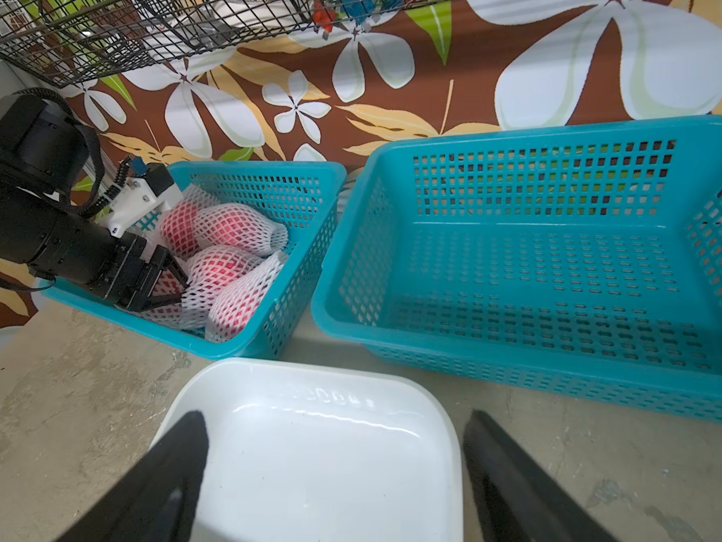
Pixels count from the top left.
**What's the sideways correction so the jaws line up with the teal basket @ (594,261)?**
27.2 cm right, approximately.

